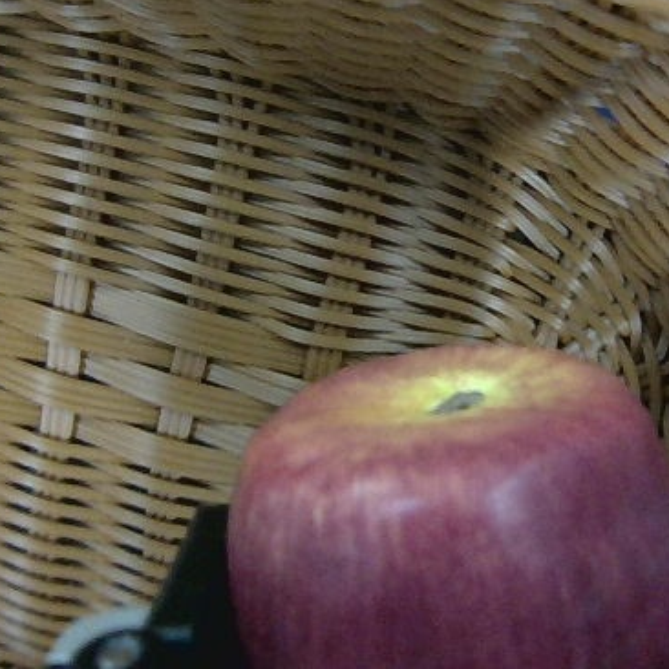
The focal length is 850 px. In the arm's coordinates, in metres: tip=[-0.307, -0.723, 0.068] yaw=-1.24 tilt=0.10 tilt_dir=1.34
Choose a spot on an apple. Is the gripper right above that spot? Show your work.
Apple: pixel (448, 505)
Going straight down, the gripper lands at: (456, 444)
Error right in the picture ≈ 0.001 m
Error up in the picture ≈ 0.023 m, ignoring height (the point only appears below the landing spot because of the viewpoint)
Picture right, in the arm's axes = (cos(yaw), sin(yaw)) = (cos(-1.24), sin(-1.24)) = (0.325, -0.946)
Picture up, in the arm's axes = (-sin(yaw), cos(yaw)) = (0.946, 0.325)
Move = error right · picture right + error up · picture up = 0.001 · (0.325, -0.946) + 0.023 · (0.946, 0.325) = (0.022, 0.007) m
Goal = tip + move = (-0.307, -0.723) + (0.022, 0.007) = (-0.285, -0.716) m
Length of the move = √(0.022² + 0.007²) = 0.023 m
Lined up (within 0.02 m)? 0.023 ≥ 0.02, so no
